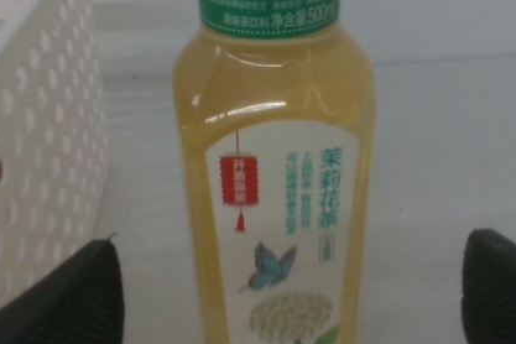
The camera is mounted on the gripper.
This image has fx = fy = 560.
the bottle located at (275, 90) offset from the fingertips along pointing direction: 1.7 in
